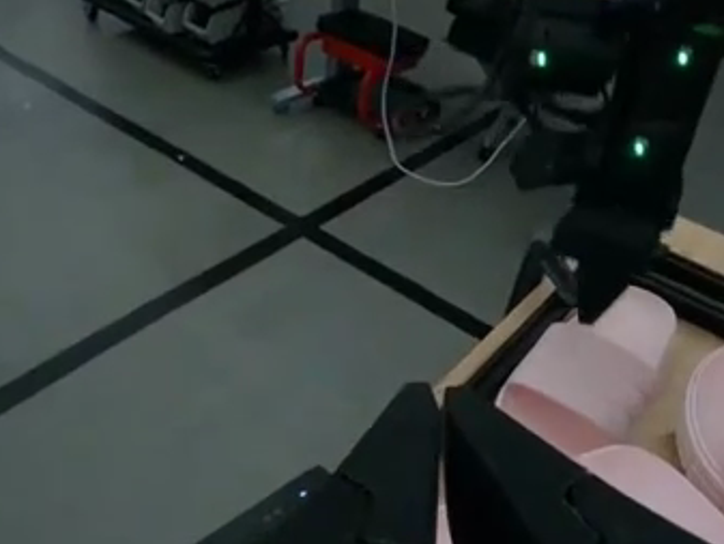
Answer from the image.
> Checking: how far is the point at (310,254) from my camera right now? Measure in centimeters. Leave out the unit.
213.0
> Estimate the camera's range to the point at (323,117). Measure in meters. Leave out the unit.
2.827
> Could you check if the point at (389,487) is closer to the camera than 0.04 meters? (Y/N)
N
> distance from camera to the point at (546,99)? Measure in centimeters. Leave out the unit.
45.5
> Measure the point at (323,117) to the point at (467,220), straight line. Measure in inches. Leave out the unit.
32.8
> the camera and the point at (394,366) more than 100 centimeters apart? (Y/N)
Y
